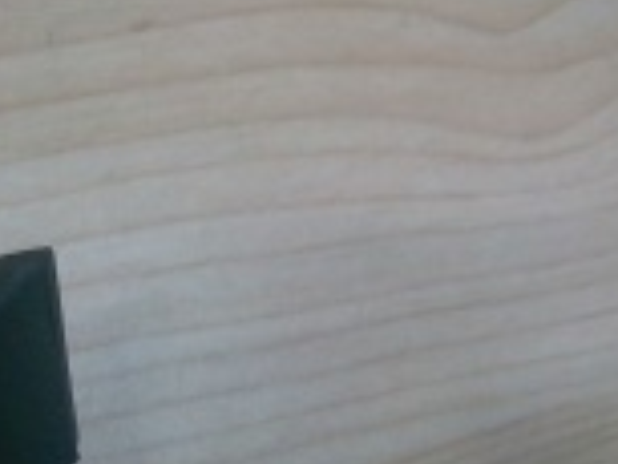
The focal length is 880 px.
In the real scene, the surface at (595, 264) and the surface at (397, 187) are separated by 35 millimetres, point to point.
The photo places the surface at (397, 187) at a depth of 146 millimetres.
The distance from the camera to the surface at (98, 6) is 163 millimetres.
